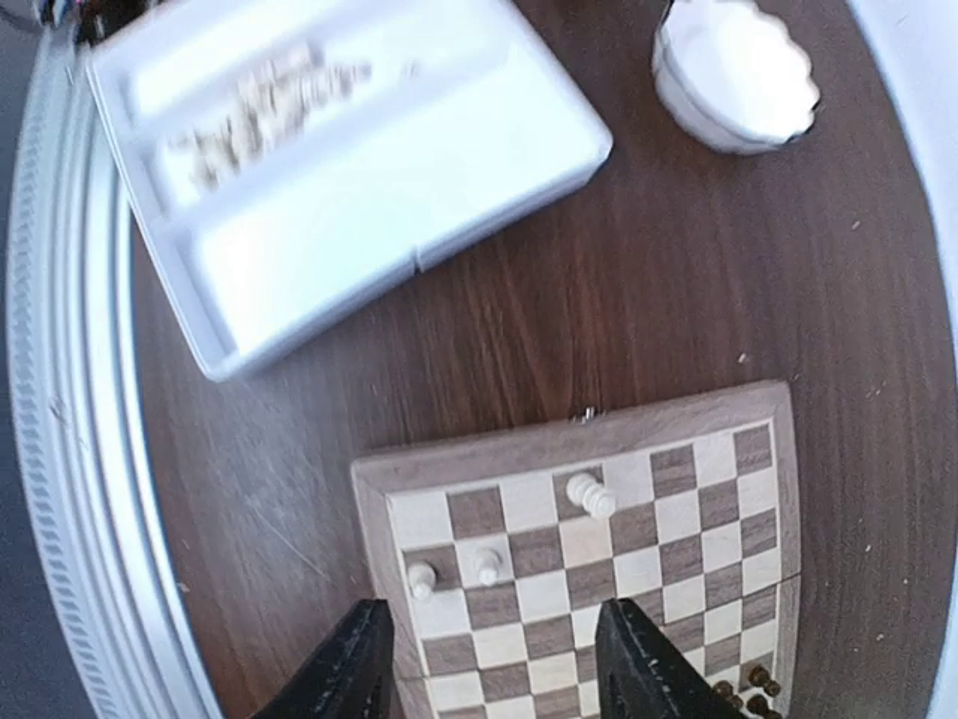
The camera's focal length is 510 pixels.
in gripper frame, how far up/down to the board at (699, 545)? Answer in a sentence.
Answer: The up/down move of the end effector in its own frame that lines it up with the board at (699, 545) is 0.141m down.
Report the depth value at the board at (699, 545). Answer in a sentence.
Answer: The camera sees the board at a depth of 0.291m.
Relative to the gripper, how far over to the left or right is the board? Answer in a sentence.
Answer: The off-center distance of the board from the gripper centerline is 0.134m to the right.
